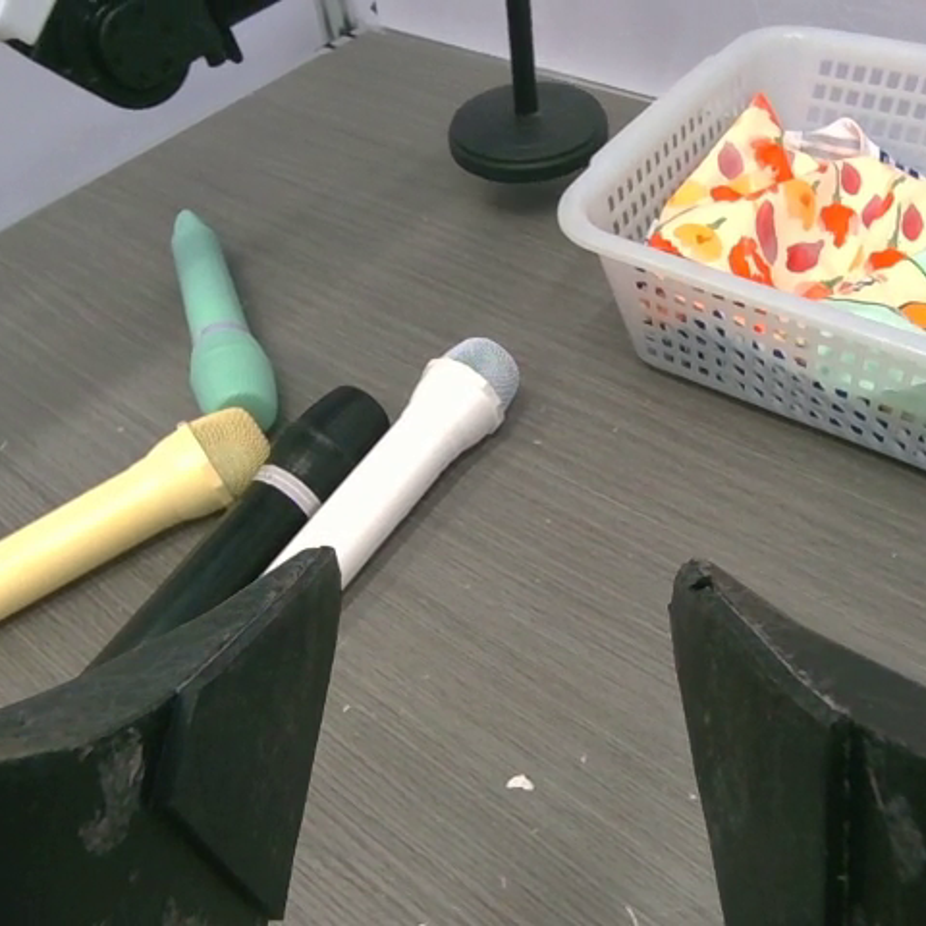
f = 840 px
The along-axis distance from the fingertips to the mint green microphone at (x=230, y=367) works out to 24.9cm.
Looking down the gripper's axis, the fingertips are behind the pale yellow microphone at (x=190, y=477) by 17.6cm.
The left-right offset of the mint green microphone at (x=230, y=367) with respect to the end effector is 15.1cm left.
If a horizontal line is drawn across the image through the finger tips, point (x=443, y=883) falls below it.
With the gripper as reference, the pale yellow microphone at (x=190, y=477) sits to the left.
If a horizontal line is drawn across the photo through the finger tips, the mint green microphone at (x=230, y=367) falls above it.
